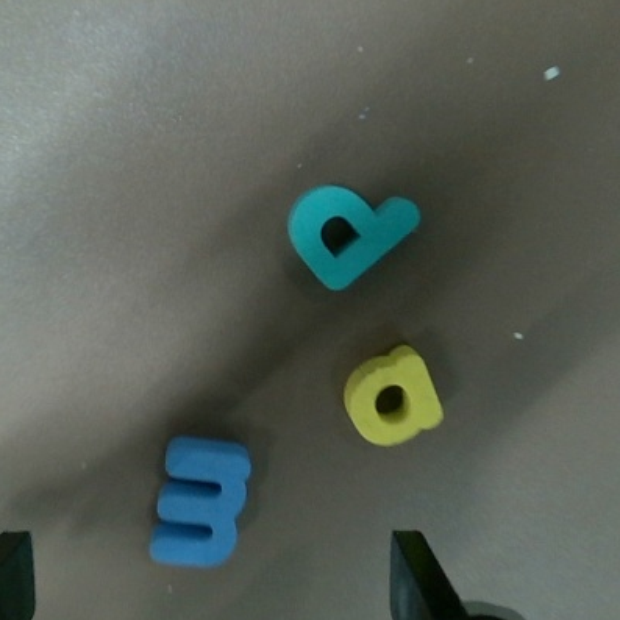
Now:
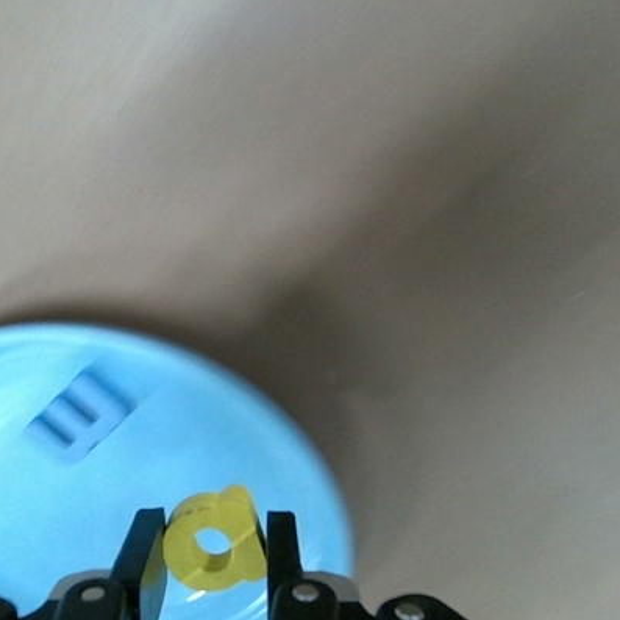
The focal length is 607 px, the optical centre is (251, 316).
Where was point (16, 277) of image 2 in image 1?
out of view
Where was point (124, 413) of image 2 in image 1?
out of view
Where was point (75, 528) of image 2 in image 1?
out of view
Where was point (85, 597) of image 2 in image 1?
on the gripper
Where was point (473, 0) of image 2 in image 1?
out of view
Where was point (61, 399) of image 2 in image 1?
out of view
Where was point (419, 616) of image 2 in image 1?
on the gripper
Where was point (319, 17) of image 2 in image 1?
out of view
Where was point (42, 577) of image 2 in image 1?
out of view
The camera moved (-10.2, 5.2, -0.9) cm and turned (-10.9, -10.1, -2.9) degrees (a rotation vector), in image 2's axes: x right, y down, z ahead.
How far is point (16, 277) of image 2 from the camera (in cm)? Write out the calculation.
Same point in image 1: out of view, so can't triangulate
Depth ≈ 21.3 cm
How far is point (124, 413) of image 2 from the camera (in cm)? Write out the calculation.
Same point in image 1: out of view, so can't triangulate
Depth ≈ 22.6 cm
